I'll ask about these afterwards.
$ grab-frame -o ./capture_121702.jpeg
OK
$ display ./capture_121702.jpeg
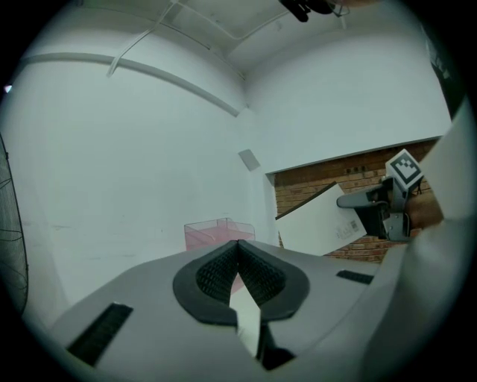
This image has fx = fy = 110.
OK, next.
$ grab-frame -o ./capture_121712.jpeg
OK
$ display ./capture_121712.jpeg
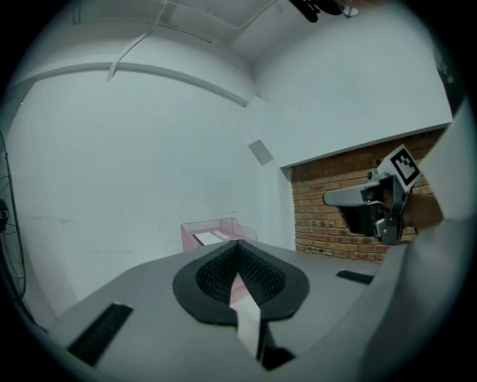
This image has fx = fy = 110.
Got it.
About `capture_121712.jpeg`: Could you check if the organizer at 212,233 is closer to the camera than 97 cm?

Yes

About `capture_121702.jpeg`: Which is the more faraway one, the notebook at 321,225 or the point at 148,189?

The point at 148,189.

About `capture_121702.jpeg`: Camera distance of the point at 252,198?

Its depth is about 111.2 cm.

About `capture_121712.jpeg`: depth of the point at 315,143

Maybe 68.0 cm.

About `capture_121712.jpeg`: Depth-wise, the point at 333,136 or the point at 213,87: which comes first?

The point at 333,136 is closest.

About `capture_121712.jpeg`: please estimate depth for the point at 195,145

66.8 cm.

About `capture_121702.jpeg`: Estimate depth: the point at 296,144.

88.0 cm or so.

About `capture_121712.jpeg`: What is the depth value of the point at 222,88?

Around 78.5 cm.

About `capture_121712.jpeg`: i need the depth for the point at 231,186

About 79.0 cm.

